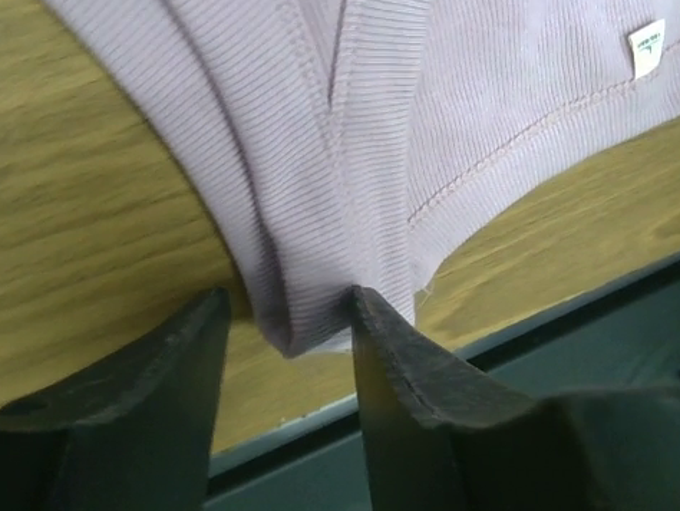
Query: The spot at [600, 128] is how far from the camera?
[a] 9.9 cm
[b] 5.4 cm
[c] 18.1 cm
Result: c
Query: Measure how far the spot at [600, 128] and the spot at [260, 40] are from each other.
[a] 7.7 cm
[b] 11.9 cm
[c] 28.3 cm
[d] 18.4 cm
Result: b
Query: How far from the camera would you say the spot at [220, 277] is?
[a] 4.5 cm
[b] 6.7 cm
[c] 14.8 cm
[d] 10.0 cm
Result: c
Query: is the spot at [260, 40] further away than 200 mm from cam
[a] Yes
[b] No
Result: b
